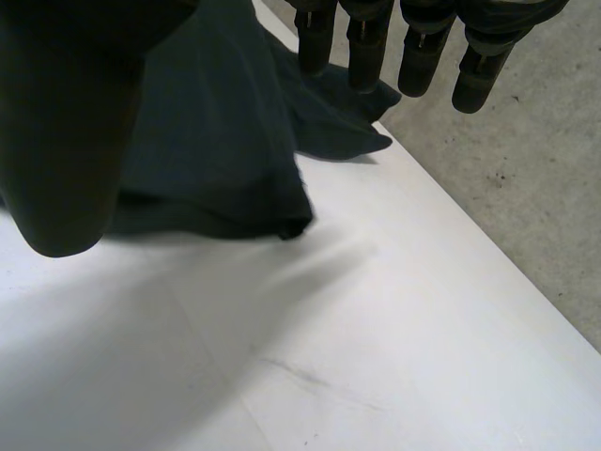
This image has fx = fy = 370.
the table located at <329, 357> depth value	21.7 cm
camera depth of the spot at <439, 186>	62.1 cm
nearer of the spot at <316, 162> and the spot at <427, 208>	the spot at <316, 162>
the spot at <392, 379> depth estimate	23.5 cm
